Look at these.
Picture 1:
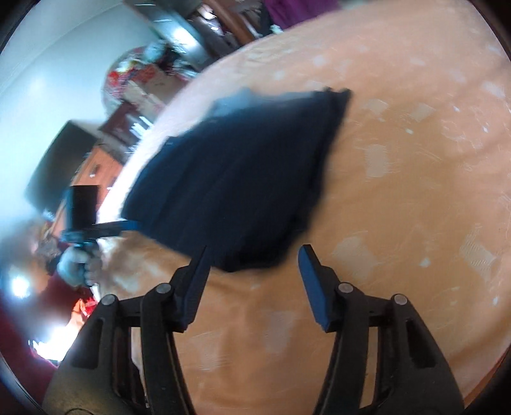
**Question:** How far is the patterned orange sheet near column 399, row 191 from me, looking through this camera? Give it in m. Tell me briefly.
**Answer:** It's about 0.113 m away.

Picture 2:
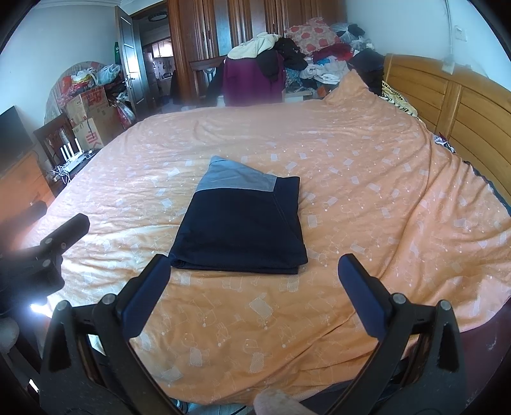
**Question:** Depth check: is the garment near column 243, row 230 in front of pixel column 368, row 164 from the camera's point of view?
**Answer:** yep

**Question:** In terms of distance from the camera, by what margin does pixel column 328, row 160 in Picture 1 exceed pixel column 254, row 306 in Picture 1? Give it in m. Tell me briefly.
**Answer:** 0.030 m behind.

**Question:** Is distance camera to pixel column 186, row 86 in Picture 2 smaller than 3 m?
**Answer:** yep

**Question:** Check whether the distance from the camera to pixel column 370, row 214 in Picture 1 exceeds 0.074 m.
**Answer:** yep

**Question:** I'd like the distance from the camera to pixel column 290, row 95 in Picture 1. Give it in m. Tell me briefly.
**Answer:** That's 0.271 m.

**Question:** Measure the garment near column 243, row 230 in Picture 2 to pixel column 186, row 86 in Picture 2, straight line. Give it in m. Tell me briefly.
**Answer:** About 2.280 m apart.

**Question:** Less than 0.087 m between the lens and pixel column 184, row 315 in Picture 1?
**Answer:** yep

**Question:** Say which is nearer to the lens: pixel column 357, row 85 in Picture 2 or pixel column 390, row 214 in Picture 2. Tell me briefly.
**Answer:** Pixel column 390, row 214 in Picture 2 is closest.

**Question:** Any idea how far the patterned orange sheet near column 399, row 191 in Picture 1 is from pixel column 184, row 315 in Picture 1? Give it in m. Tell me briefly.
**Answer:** 0.149 m

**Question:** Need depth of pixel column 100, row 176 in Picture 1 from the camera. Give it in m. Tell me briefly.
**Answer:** Depth: 1.290 m.

